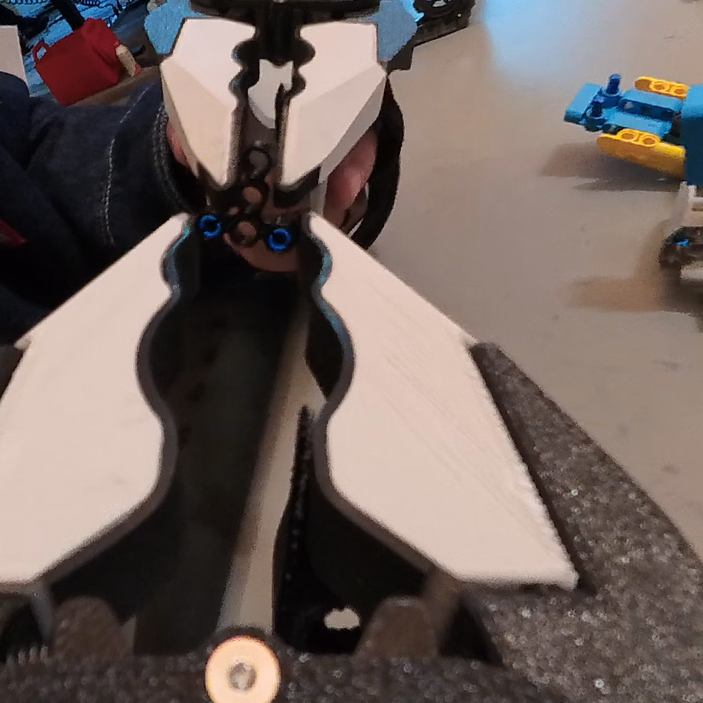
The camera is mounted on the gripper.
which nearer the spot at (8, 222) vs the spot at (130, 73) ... the spot at (8, 222)
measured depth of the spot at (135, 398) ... 8.1 centimetres
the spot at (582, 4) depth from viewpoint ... 39.3 centimetres
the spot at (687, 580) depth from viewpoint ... 7.3 centimetres
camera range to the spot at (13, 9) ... 338.1 centimetres
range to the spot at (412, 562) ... 7.0 centimetres
